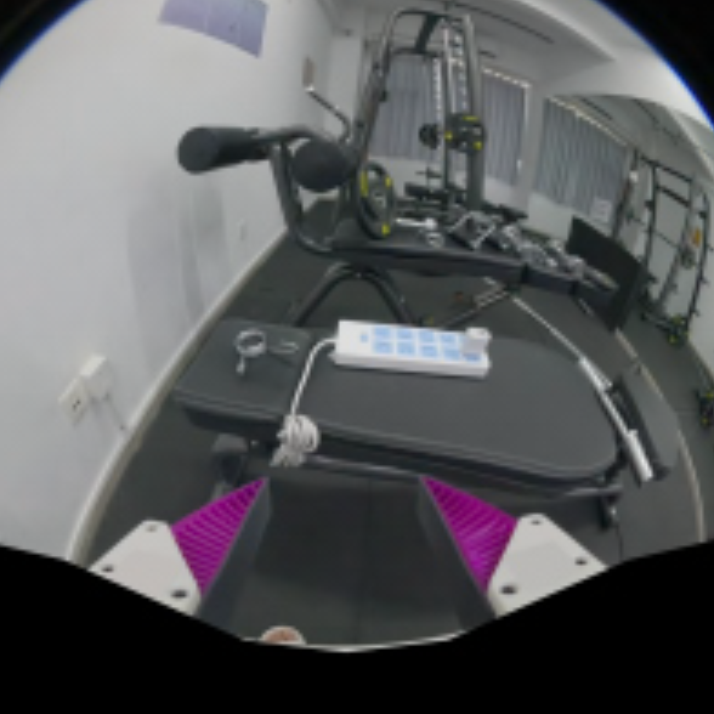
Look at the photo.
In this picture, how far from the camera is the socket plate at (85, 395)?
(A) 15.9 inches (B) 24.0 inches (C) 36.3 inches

B

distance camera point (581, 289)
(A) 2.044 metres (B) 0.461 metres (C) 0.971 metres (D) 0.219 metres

C

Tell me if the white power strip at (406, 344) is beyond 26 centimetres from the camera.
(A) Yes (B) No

A

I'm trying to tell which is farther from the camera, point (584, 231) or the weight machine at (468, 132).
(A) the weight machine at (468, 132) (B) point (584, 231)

B

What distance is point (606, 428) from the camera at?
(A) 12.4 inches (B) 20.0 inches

B

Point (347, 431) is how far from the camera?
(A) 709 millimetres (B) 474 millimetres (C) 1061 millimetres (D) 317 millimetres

B

